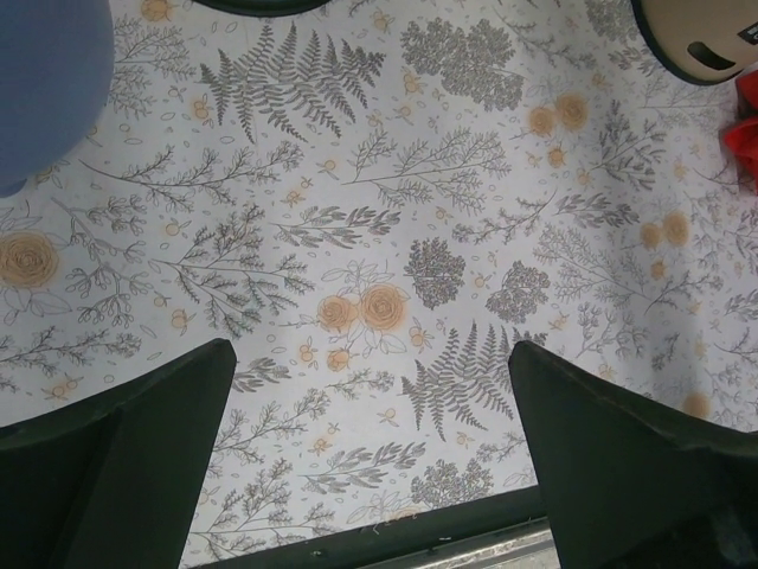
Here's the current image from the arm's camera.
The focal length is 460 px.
If you want to line up with the navy container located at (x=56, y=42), is it a left or a right move?
=> Left.
How far should I advance the hand so its fingertips are level with the navy container?
=> 142 millimeters.
